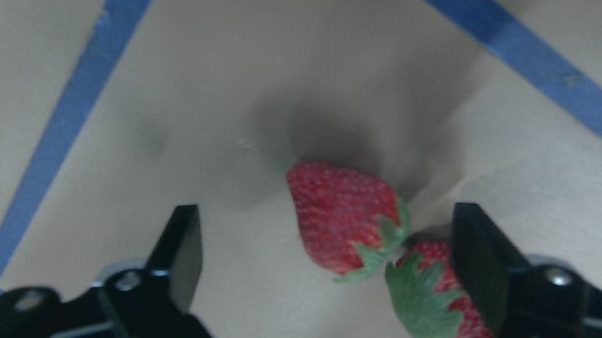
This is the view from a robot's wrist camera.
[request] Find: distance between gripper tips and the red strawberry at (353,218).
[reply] 3.7 centimetres.
